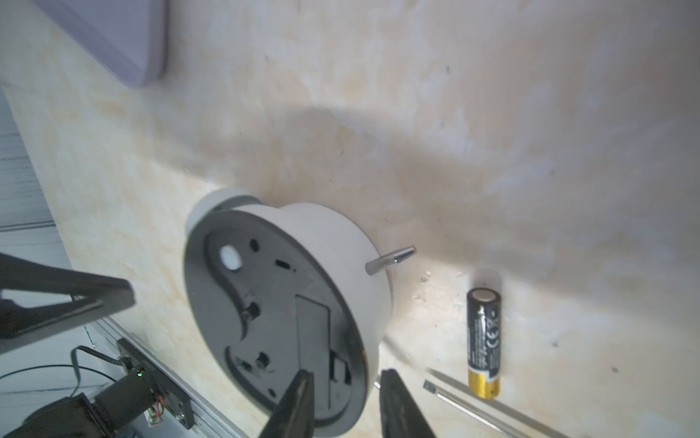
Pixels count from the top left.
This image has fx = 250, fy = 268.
Depth aside, aligning with the alarm @ 288,314 needs a move of 2.5 centimeters to the left and 1.1 centimeters up.
With respect to the gripper tips, the lateral displacement of the battery @ 485,341 is 6.2 centimeters to the right.
Measured along the approach axis, the fingertips are short of the alarm @ 288,314 by 1.6 centimeters.
The battery @ 485,341 lies at roughly 11.1 centimeters from the camera.
